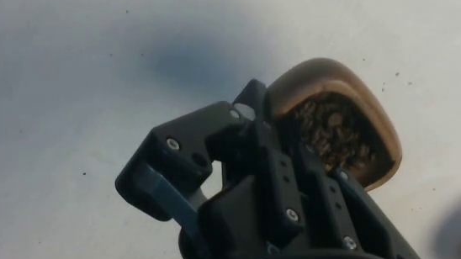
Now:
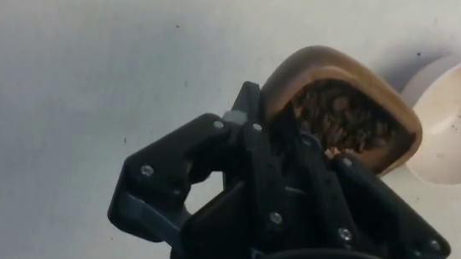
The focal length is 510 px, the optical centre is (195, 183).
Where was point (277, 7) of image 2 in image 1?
[426, 118]
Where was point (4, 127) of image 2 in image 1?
[119, 164]
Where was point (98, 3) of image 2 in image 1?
[271, 72]
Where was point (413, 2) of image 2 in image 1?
out of view
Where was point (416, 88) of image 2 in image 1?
out of view
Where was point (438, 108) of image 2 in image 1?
out of view
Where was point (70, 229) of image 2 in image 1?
out of view
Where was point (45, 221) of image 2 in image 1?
out of view
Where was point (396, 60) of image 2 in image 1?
out of view
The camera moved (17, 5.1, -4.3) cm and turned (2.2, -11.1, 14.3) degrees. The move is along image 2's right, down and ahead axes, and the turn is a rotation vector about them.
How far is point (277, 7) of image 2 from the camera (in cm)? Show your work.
Same point in image 1: (426, 118)
Lens distortion: small
With the camera's turn undone = (426, 118) rotated by (-2.2, 11.1, -14.3) degrees = (530, 58)
Shift in x = 530 - 277 = 253 px
Pixels from centre = 530 - 195 = 335 px
Depth = (focal length × move right - pixels from centre × move ahead) / shift = (510 × 17 - 335 × (-4.3)) / 253 = (8670 - (-1440.5)) / 253 = 10110.5 / 253 = 40.0 cm
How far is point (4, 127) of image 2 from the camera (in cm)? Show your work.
Same point in image 1: (119, 164)
Lens distortion: small
With the camera's turn undone = (119, 164) rotated by (-2.2, 11.1, -14.3) degrees = (217, 190)
Shift in x = 217 - 4 = 213 px
Pixels from centre = 217 - 195 = 22 px
Depth = (focal length × move right - pixels from centre × move ahead) / shift = (510 × 17 - 22 × (-4.3)) / 213 = (8670 - (-94.6)) / 213 = 8764.6 / 213 = 41.1 cm
